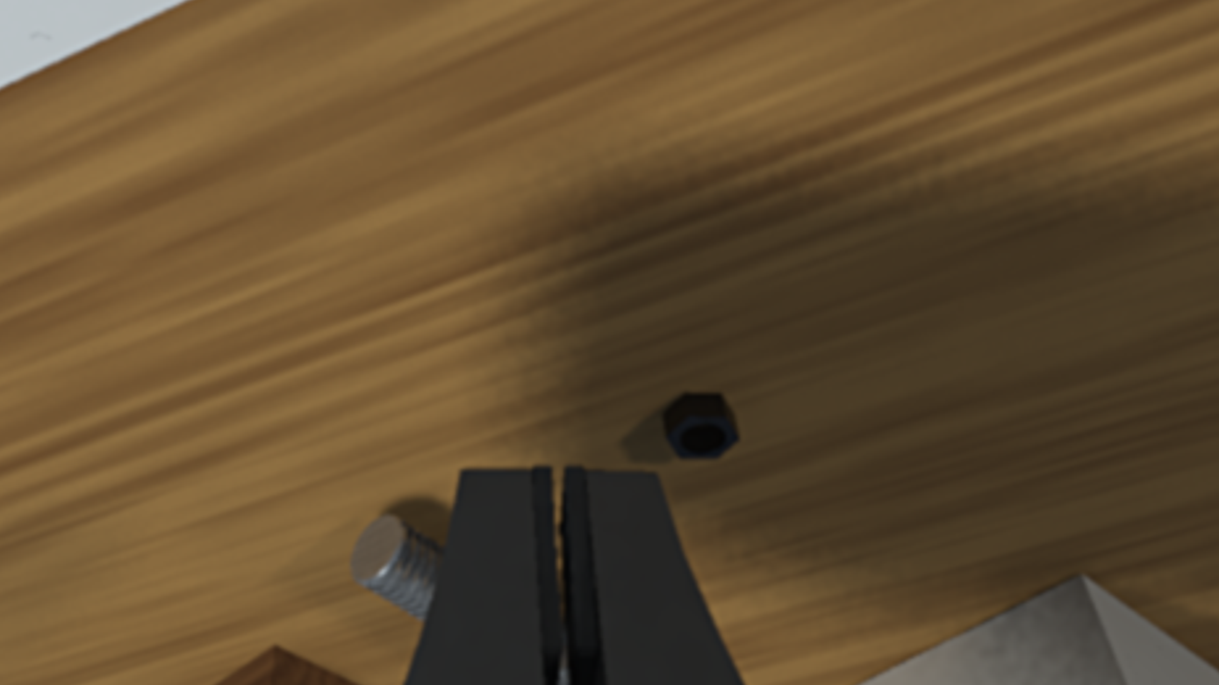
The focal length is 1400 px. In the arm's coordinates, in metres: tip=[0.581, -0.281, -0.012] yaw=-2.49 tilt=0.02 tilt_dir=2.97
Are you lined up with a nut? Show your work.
Nut: at (701, 438)
Going straight down, the gripper lands at: (528, 143)
Error right in the picture ~ 0.028 m
Error up in the picture ~ -0.054 m
Picture right, in the arm's axes = (cos(yaw), sin(yaw)) = (cos(-2.49), sin(-2.49)) = (-0.795, -0.606)
Picture up, in the arm's axes = (-sin(yaw), cos(yaw)) = (0.606, -0.795)
Move = error right * picture right + error up * picture up = 0.028 * (-0.795, -0.606) + (-0.054) * (0.606, -0.795) = (-0.055, 0.026) m
New position = tip + move = (0.581, -0.281) + (-0.055, 0.026) = (0.526, -0.255) m
Distance to move = sqrt((-0.055)**2 + 0.026**2) = 0.061 m
Lined up (within 0.02 m)? 0.061 >= 0.02, so no
